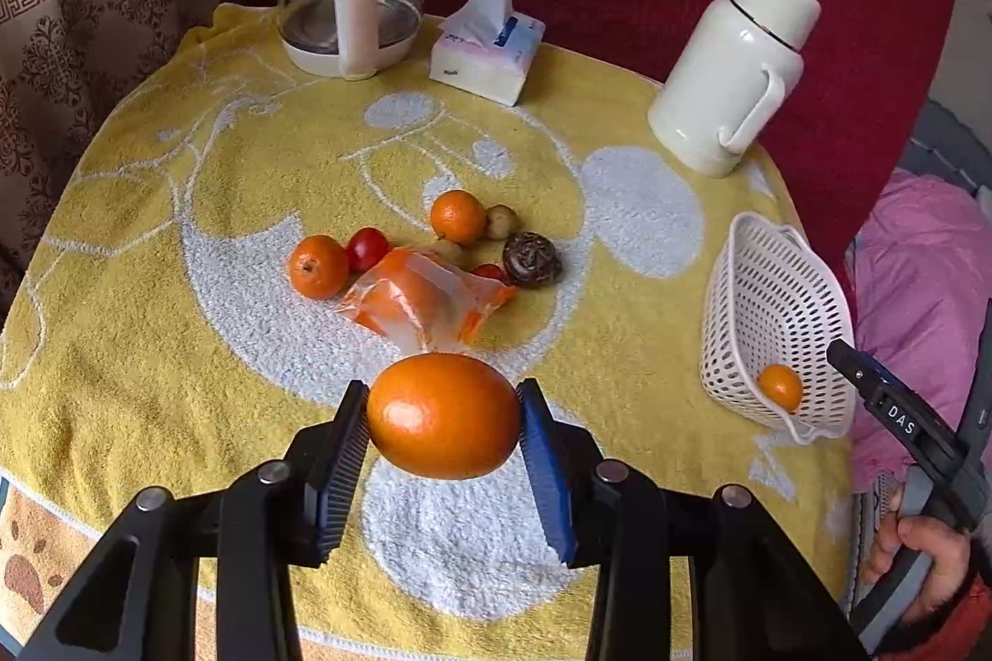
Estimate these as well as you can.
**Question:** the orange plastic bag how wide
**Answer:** 0.068 m.

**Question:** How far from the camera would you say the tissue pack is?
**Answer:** 0.361 m.

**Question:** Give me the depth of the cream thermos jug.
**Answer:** 0.306 m.

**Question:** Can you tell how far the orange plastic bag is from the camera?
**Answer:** 0.227 m.

